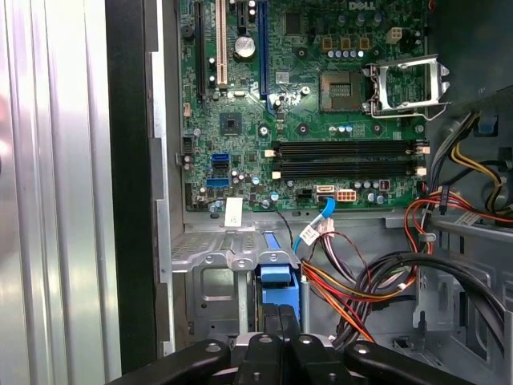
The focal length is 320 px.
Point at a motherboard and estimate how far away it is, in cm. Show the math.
Pixel: (285, 131)
Opposite edges: (182, 105), (406, 105)
Apparent size = 406 - 182 = 224 px
Real size ≈ 21.8 cm
Depth = focal length · real size / apparent size = 320 · 21.8 / 224 = 31.1 cm
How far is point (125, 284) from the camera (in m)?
0.161
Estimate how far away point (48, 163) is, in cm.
32.9
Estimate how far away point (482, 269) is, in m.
0.247
